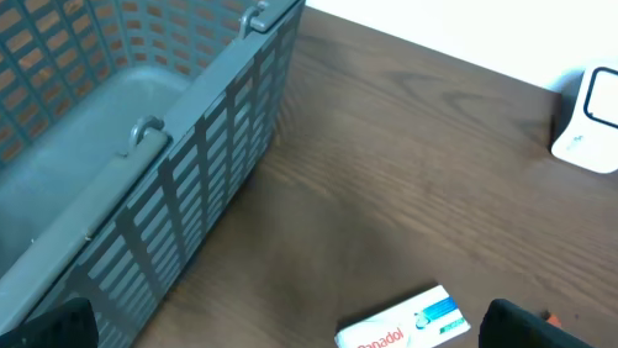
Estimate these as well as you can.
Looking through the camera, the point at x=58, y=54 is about 17 in away.
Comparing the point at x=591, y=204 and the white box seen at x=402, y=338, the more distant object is the point at x=591, y=204.
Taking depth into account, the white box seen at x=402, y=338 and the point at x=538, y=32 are 19 in apart.
